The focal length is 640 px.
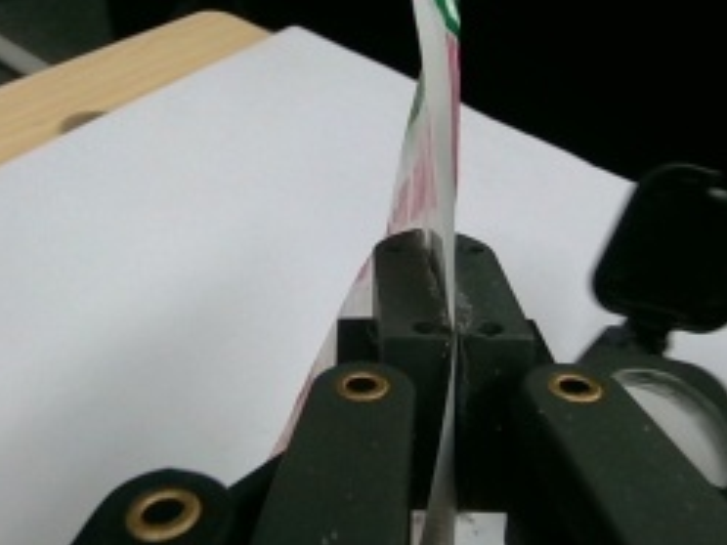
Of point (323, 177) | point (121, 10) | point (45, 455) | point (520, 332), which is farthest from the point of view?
point (121, 10)

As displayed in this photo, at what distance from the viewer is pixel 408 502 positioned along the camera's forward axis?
58mm

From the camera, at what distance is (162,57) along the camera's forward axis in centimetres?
55.6

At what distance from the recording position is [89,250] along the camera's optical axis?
35.9 centimetres

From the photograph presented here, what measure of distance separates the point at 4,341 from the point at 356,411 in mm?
295

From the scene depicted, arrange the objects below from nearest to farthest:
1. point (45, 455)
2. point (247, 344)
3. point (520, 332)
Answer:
point (520, 332)
point (45, 455)
point (247, 344)

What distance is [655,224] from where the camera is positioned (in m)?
0.262

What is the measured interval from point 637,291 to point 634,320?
1.7 cm

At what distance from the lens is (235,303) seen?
0.357 meters

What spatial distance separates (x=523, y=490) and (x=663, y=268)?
0.230m

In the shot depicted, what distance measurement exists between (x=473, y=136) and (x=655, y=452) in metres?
0.512

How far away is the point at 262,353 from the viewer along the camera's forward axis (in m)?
0.338

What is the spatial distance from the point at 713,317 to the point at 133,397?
0.890 ft

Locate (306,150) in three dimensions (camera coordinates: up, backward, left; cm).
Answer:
(9.2, -47.5, 4.3)

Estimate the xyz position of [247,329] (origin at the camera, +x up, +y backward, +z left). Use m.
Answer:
(-0.031, -0.346, 0.062)

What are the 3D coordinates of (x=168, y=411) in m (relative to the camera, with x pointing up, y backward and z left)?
(-0.065, -0.302, 0.091)

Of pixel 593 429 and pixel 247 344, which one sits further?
pixel 247 344

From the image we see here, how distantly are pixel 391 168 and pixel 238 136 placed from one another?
11.7 cm

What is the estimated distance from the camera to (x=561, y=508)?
6.1 cm

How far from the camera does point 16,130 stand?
0.444 metres

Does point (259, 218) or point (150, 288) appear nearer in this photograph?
point (150, 288)

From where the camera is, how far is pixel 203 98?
49.3cm

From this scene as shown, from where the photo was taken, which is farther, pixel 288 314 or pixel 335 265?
pixel 335 265
